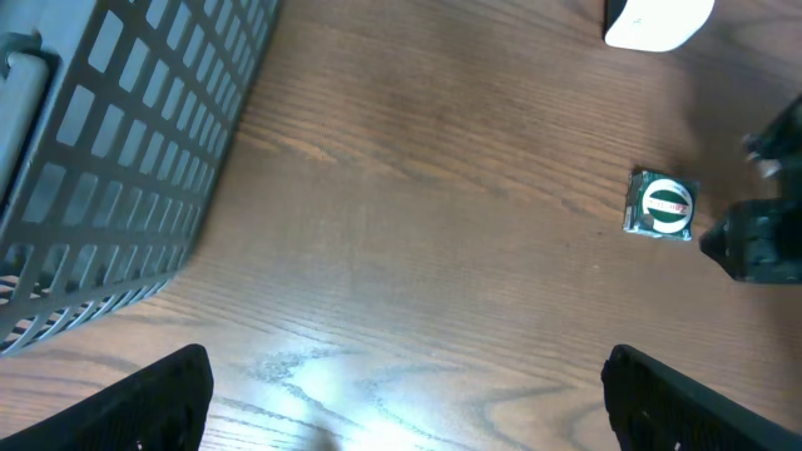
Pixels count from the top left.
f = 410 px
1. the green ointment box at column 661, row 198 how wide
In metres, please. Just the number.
0.075
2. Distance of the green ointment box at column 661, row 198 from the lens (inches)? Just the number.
17.2
